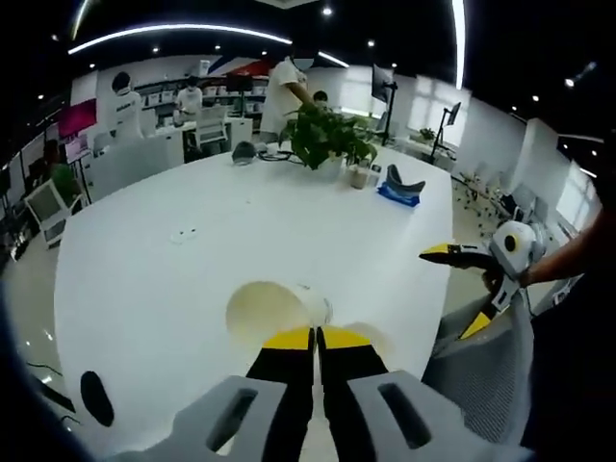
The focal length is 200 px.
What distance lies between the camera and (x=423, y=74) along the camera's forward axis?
347.7 cm

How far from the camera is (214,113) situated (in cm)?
236.1

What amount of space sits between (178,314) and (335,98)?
245.79 inches

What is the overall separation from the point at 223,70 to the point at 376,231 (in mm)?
6027

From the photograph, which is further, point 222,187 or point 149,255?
point 222,187

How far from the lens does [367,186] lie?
0.85 metres

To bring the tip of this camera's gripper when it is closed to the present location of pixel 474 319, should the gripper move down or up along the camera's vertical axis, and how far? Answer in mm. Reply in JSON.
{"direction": "down", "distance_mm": 63}

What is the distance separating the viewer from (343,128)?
0.68m

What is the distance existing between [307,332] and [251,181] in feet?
2.42

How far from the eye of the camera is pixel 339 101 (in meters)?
4.98

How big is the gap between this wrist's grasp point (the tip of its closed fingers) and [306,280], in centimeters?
27.9

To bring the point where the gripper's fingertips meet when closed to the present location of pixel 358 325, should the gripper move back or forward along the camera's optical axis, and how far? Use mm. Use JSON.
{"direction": "forward", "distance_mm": 93}

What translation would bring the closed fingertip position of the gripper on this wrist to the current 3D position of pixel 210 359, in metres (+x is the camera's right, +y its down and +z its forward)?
(-0.154, 0.146, 0.112)

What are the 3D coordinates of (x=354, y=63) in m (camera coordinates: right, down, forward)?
(1.196, -4.760, 4.223)

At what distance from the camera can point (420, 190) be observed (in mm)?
714

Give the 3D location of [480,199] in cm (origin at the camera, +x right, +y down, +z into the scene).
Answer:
(342.4, -63.3, 305.4)

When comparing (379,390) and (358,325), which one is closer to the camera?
(379,390)

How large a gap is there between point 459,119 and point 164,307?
5.82 metres

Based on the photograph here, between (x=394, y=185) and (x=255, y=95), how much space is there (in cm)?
554.0

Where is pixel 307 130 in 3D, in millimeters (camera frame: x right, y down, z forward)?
(-18, -361, 670)

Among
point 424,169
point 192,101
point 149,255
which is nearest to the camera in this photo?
point 149,255

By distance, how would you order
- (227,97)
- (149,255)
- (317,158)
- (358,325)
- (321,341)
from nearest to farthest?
(321,341)
(358,325)
(149,255)
(317,158)
(227,97)

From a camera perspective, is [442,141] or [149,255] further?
[442,141]

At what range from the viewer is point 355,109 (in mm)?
4839

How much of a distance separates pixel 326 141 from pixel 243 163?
451 millimetres

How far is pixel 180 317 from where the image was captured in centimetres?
28.1

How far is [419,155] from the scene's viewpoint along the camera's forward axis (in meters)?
3.04
